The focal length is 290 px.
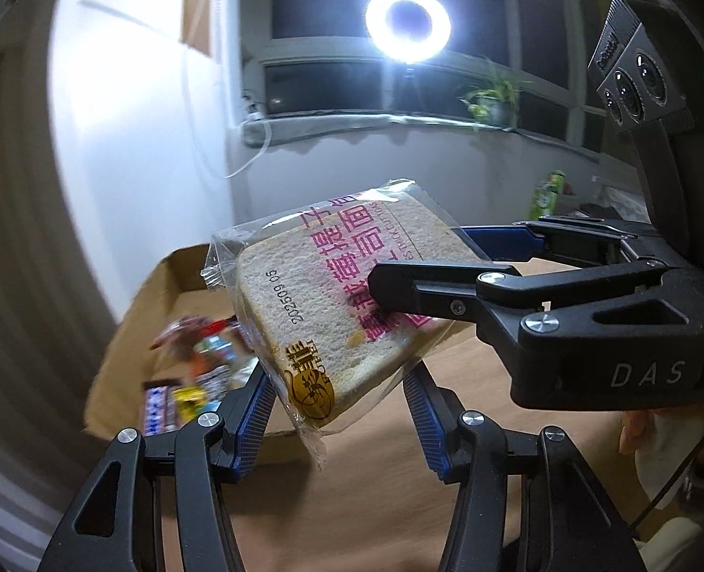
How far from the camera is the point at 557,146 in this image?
0.852 meters

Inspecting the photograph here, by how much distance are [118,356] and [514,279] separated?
0.278 m

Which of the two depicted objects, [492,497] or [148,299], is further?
[148,299]

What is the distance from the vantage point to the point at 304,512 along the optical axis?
0.146 m

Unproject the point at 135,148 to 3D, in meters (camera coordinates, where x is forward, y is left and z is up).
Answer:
(0.240, 0.252, 0.163)

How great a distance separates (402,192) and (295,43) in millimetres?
1540

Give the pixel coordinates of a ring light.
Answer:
[407,25]

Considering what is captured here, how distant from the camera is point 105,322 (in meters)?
0.195

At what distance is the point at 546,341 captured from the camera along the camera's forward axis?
45 mm

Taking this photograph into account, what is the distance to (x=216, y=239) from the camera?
0.114 m

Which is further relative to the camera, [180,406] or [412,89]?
[412,89]

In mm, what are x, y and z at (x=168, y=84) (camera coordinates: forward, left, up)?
(294, 277, 311)

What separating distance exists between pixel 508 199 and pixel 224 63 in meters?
1.064

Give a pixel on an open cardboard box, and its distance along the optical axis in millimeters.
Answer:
[125,366], 190 millimeters

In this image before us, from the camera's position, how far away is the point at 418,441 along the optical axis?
0.192 m

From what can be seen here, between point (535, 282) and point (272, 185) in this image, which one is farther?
point (272, 185)

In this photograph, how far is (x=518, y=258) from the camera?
13.5 cm

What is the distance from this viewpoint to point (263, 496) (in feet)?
0.501

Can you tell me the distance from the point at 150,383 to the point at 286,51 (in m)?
1.570
